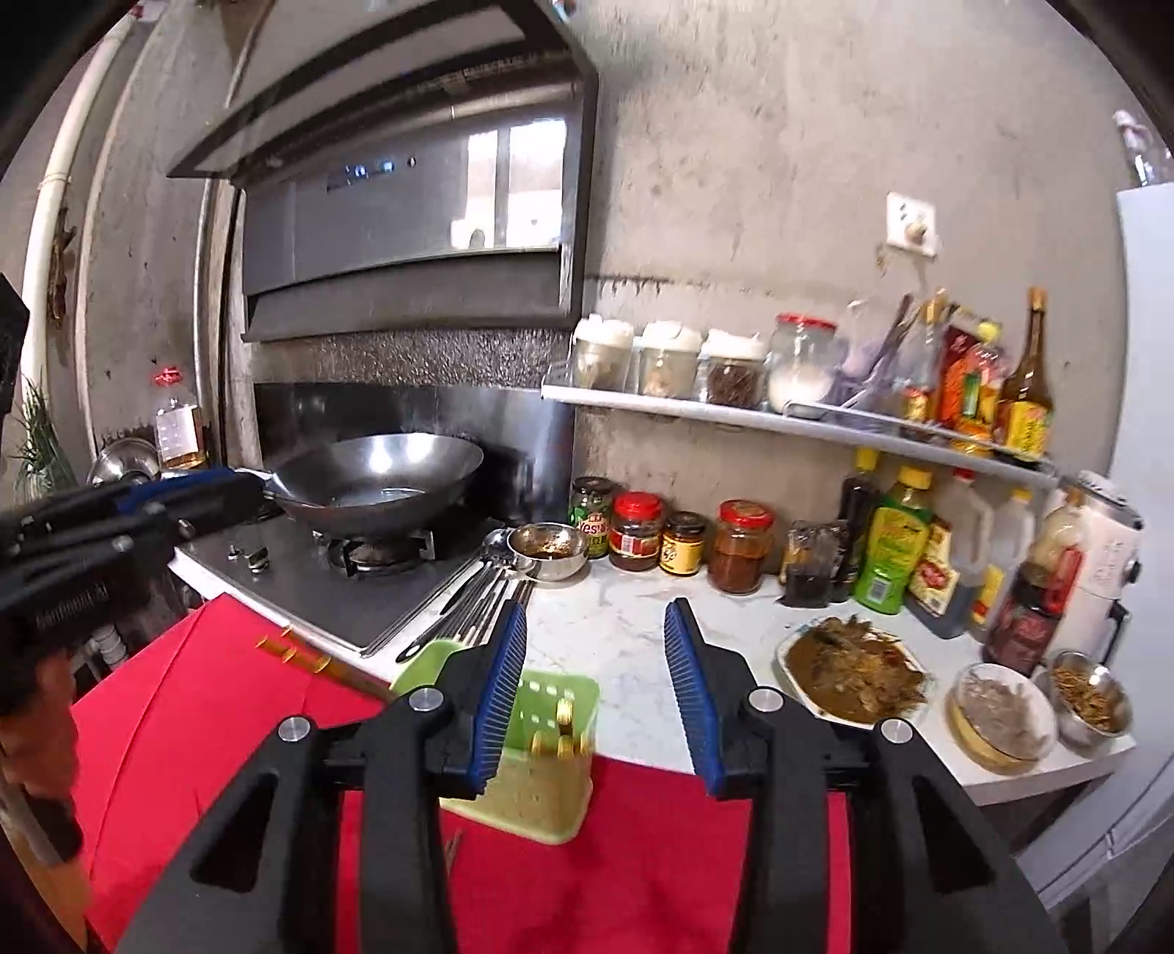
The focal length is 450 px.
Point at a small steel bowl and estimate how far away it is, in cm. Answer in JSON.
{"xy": [556, 548], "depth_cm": 70.3}
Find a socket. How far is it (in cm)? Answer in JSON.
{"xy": [910, 220], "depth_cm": 46.3}
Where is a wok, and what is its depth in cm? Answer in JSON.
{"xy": [385, 485], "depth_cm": 76.6}
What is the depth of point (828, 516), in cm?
67.5
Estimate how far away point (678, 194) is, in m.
0.57
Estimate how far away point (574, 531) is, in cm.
72.2
